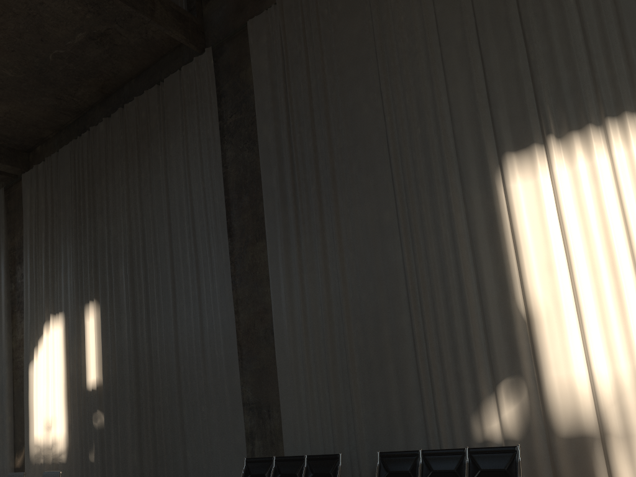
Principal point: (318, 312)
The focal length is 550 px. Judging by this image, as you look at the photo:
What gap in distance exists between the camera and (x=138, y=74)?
12.5 meters

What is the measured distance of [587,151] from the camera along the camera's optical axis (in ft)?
21.4

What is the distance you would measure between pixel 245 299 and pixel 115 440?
4.56 meters

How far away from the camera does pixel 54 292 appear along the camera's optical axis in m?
13.7

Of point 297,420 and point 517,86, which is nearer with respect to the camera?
point 517,86

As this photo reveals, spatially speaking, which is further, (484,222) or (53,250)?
(53,250)

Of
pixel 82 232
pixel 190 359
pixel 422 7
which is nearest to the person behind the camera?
pixel 422 7

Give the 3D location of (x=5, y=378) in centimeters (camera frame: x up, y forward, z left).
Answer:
(-180, 1483, 848)

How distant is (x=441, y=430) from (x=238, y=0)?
8.96 m

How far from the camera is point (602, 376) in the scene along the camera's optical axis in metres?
6.22

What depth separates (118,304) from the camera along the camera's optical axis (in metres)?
12.0

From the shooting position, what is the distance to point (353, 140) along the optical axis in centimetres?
856

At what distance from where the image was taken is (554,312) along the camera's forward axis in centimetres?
660

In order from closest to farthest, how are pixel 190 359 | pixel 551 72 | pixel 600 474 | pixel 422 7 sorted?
pixel 600 474 → pixel 551 72 → pixel 422 7 → pixel 190 359

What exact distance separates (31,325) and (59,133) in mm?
5114

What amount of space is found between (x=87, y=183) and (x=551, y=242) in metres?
10.8

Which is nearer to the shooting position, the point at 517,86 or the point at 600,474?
the point at 600,474

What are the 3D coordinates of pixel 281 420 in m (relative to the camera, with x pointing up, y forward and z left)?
(-1.83, 9.21, 0.62)

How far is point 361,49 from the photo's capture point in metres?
8.61

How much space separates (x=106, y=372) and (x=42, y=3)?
732cm

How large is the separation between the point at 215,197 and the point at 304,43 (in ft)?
10.3

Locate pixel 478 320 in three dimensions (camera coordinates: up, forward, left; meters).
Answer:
(-0.10, 7.21, -2.12)

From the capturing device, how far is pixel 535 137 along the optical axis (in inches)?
271
